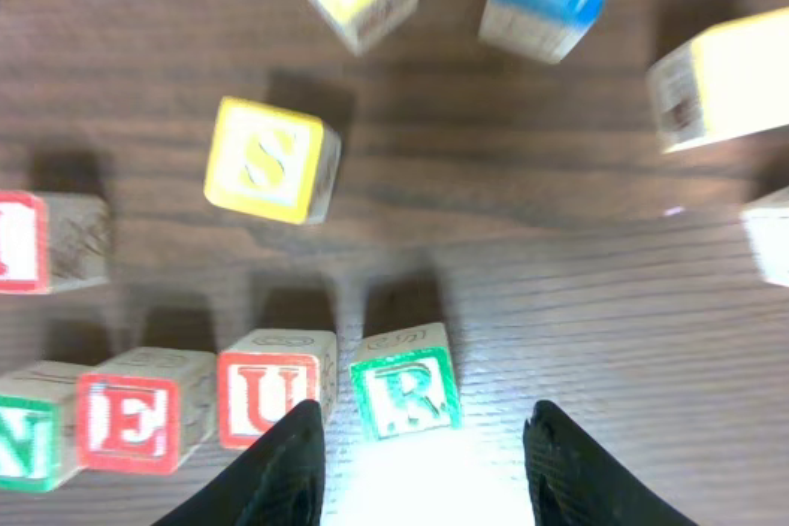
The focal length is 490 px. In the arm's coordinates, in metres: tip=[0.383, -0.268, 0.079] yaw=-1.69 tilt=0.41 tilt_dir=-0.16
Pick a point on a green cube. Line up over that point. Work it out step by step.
Green cube: pixel (402, 368)
Going straight down, the gripper lands at: (414, 362)
Offset right in the picture ~ -0.004 m
Offset up in the picture ~ -0.001 m
Picture right, in the arm's axes = (cos(yaw), sin(yaw)) = (cos(-1.69), sin(-1.69)) = (-0.119, -0.993)
Picture up, in the arm's axes = (-sin(yaw), cos(yaw)) = (0.993, -0.119)
Move = offset right * picture right + offset up * picture up = -0.004 * (-0.119, -0.993) + (-0.001) * (0.993, -0.119) = (-0.001, 0.004) m
New position = tip + move = (0.383, -0.268) + (-0.001, 0.004) = (0.382, -0.264) m
Distance to move = sqrt((-0.001)**2 + 0.004**2) = 0.004 m
Already lined up (within 0.02 m)? 0.004 < 0.02, so yes
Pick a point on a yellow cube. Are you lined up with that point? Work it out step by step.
Yellow cube: pixel (275, 147)
Going straight down, the gripper lands at: (414, 362)
Offset right in the picture ~ -0.041 m
Offset up in the picture ~ 0.064 m
Picture right, in the arm's axes = (cos(yaw), sin(yaw)) = (cos(-1.69), sin(-1.69)) = (-0.119, -0.993)
Picture up, in the arm's axes = (-sin(yaw), cos(yaw)) = (0.993, -0.119)
Move = offset right * picture right + offset up * picture up = -0.041 * (-0.119, -0.993) + 0.064 * (0.993, -0.119) = (0.068, 0.033) m
New position = tip + move = (0.383, -0.268) + (0.068, 0.033) = (0.451, -0.235) m
Distance to move = sqrt(0.068**2 + 0.033**2) = 0.076 m
Lined up (within 0.02 m)? 0.076 >= 0.02, so no
